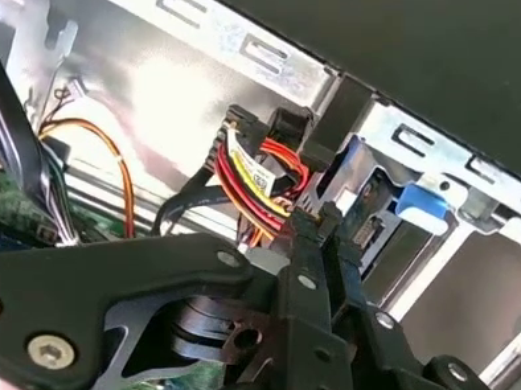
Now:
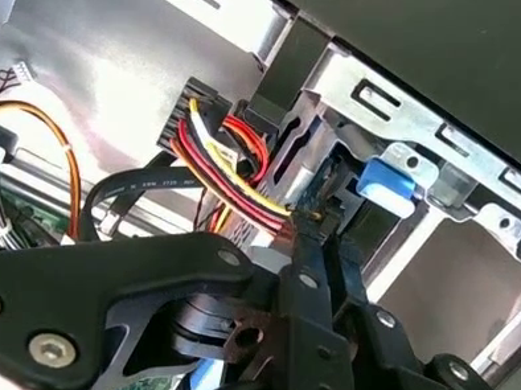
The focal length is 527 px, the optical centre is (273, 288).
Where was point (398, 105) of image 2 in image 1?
[432, 143]
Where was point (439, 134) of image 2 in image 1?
[468, 165]
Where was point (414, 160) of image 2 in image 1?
[446, 184]
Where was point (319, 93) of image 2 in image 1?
[363, 136]
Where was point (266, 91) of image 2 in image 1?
[319, 138]
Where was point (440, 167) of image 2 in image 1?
[469, 189]
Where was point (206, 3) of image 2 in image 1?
[267, 69]
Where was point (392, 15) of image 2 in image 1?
[426, 73]
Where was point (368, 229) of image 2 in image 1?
[405, 243]
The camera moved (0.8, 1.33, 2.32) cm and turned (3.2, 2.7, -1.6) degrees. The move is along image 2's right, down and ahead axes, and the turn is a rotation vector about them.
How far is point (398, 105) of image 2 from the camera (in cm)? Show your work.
Match in image 1: (432, 143)
Lens distortion: small
With the camera's turn undone = (432, 143) rotated by (-3.2, -2.7, 1.6) degrees = (407, 180)
Parallax in y = 180 - 105 = 75 px
Pixels from centre = 180 - 288 = -108 px
Depth = (focal length × move down - pixels from centre × move ahead) / parallax = (527 × 1.33 - (-108) × 2.32) / 75 = (700.91 - (-250.56)) / 75 = 951.47 / 75 = 12.7 cm
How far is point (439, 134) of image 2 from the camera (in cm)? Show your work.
Match in image 1: (468, 165)
Lens distortion: small
With the camera's turn undone = (468, 165) rotated by (-3.2, -2.7, 1.6) degrees = (441, 202)
Parallax in y = 202 - 134 = 68 px
Pixels from centre = 202 - 288 = -86 px
Depth = (focal length × move down - pixels from centre × move ahead) / parallax = (527 × 1.33 - (-86) × 2.32) / 68 = (700.91 - (-199.52)) / 68 = 900.43 / 68 = 13.2 cm
